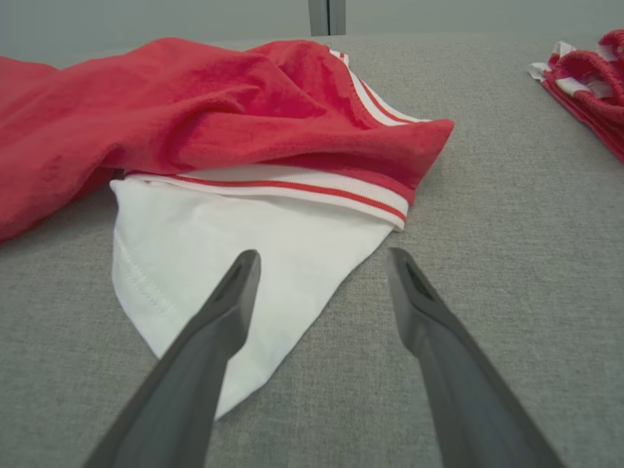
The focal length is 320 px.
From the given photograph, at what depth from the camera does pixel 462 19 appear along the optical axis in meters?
0.616

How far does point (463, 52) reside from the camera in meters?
0.294

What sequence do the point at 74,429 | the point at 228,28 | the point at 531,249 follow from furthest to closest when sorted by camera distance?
the point at 228,28
the point at 531,249
the point at 74,429

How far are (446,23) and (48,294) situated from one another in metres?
0.764

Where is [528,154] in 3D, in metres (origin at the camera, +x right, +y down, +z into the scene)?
(0.132, -0.049, 0.194)

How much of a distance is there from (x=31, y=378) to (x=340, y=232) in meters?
0.160

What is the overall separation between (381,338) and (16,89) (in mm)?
296

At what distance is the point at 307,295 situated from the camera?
0.147 meters

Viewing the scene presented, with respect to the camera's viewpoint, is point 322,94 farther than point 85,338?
Yes

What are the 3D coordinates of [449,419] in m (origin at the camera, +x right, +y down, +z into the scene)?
(0.028, 0.038, 0.065)

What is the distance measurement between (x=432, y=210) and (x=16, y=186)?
21.6 centimetres

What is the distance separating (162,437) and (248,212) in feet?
0.410

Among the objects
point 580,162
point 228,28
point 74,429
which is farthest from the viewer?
point 228,28

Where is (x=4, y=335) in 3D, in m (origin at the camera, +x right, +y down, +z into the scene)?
(-0.153, 0.051, 0.153)

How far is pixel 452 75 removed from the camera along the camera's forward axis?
0.262 meters

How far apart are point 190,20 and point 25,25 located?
413 mm

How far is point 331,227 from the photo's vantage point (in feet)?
0.544

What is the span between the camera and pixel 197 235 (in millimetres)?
162

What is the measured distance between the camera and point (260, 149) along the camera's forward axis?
0.160 metres

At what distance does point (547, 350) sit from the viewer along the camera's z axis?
0.131 m

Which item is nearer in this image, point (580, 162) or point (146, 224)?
point (146, 224)

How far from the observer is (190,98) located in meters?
0.168

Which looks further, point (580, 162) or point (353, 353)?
point (580, 162)
